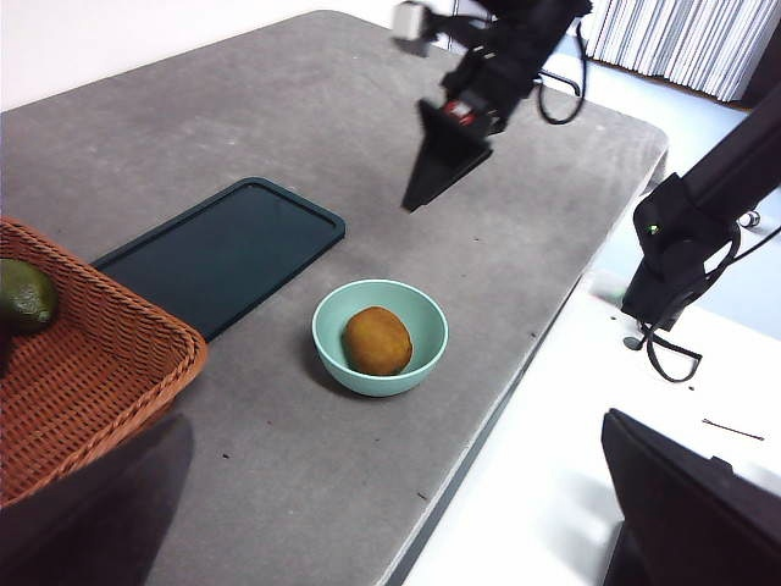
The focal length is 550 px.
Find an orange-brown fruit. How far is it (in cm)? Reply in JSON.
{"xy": [376, 341], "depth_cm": 48.9}
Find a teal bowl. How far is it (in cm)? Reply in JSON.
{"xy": [332, 346], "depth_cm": 51.2}
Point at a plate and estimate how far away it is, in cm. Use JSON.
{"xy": [221, 250], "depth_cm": 61.2}
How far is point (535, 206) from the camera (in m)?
0.753
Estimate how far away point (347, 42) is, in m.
1.096
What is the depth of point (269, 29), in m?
1.093
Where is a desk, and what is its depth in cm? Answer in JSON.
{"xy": [367, 110], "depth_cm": 89.9}
